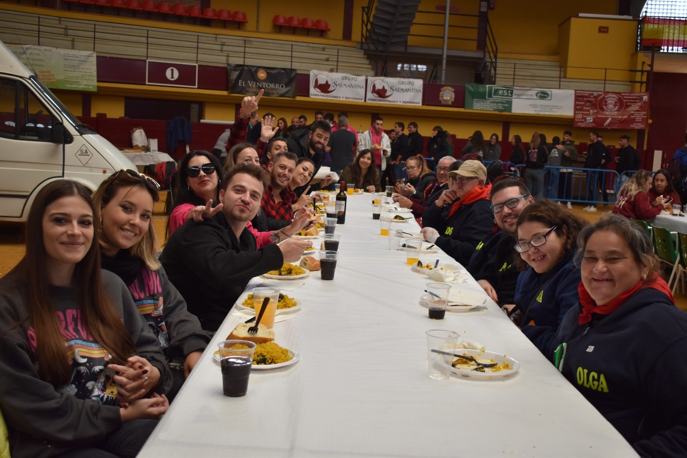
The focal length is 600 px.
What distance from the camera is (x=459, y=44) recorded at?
21.2 m

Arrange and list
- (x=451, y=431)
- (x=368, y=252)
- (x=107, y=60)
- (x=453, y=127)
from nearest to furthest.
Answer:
(x=451, y=431) → (x=368, y=252) → (x=107, y=60) → (x=453, y=127)

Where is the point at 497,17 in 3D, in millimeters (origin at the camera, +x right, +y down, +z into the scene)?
(5500, -7555, 21562)

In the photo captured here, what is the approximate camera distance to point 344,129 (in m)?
10.4

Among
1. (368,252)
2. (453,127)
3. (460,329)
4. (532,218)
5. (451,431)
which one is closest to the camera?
(451,431)

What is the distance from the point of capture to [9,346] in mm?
1651

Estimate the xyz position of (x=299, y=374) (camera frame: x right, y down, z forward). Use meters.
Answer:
(-0.13, 0.42, 1.74)

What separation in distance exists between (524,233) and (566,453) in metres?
1.48

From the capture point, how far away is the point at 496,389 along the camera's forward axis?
1722 mm

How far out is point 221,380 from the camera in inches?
66.5

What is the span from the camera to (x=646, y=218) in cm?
748

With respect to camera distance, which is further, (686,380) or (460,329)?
(460,329)

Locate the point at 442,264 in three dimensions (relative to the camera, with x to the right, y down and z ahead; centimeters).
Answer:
(58, 21, 356)

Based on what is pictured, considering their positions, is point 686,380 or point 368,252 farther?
point 368,252

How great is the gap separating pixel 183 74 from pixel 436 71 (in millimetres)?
8255

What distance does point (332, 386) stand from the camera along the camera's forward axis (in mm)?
1674

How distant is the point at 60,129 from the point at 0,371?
6668mm

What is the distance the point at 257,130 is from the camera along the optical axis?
768cm

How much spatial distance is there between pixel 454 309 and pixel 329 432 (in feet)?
4.14

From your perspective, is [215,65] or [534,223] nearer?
[534,223]

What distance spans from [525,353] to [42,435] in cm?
151

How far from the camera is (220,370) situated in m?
1.74

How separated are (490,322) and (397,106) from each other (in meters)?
15.5
